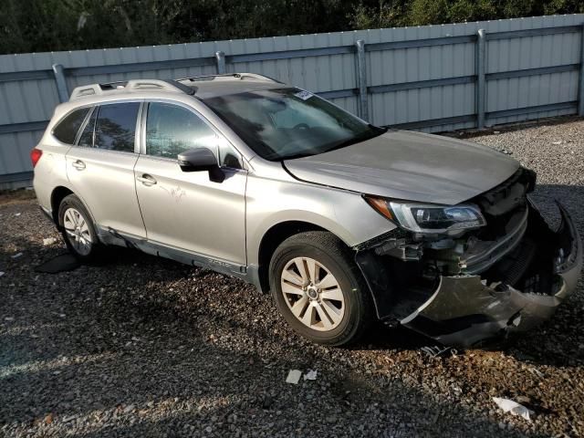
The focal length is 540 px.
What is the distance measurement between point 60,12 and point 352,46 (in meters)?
10.9

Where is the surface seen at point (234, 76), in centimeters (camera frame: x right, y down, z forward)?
(-55, -137, 521)

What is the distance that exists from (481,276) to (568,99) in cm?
1046

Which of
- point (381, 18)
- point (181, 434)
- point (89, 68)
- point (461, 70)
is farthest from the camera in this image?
point (381, 18)

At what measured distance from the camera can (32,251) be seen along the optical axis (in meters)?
6.07

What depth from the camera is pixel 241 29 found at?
18797mm

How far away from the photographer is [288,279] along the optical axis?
11.8 feet

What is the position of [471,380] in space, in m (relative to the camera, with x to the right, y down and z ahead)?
(1.04, 0.94, 3.17)

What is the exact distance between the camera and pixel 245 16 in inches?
752

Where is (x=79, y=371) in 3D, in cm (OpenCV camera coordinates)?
(-139, 100, 357)

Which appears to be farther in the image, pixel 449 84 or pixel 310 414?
pixel 449 84

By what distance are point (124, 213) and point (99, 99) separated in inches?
46.7

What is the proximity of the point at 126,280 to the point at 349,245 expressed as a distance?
8.66 ft

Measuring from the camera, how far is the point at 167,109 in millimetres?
4340

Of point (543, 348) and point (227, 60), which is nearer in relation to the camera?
point (543, 348)

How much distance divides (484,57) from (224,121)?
8636mm

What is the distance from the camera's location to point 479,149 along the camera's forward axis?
158 inches

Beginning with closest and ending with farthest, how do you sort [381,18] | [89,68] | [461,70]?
[89,68], [461,70], [381,18]

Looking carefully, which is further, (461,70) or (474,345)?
(461,70)

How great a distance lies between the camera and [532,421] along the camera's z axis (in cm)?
279

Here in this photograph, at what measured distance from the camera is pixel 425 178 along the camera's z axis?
3.31 m

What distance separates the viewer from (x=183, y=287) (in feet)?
15.6

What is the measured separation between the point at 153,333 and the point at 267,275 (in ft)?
3.23
